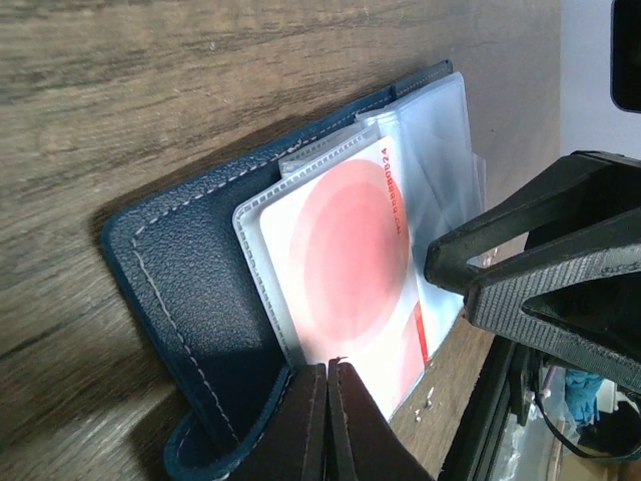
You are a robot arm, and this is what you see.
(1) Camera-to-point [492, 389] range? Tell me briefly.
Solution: Point [492, 389] sits about 0.292 metres away.
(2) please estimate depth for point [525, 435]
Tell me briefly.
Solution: Point [525, 435] sits about 0.391 metres away.
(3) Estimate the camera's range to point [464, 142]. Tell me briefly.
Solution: Maybe 0.165 metres.
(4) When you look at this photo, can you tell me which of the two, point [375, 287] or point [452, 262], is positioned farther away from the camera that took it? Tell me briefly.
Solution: It's point [452, 262].
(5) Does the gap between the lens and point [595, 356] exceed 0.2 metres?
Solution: no
